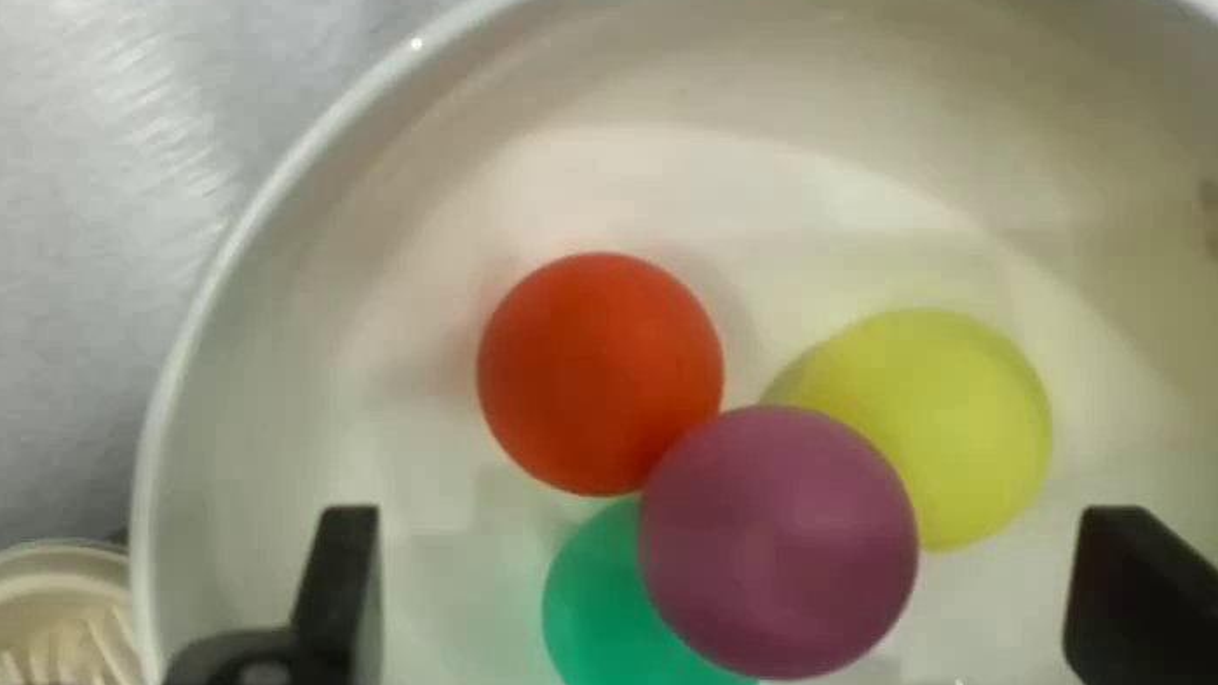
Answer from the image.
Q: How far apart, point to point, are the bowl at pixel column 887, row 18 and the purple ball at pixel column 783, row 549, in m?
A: Approximately 0.074 m.
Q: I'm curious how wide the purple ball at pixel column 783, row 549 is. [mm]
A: Approximately 40 mm.
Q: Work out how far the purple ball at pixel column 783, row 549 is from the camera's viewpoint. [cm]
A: Approximately 18.1 cm.
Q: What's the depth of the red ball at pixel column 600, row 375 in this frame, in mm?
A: Approximately 212 mm.
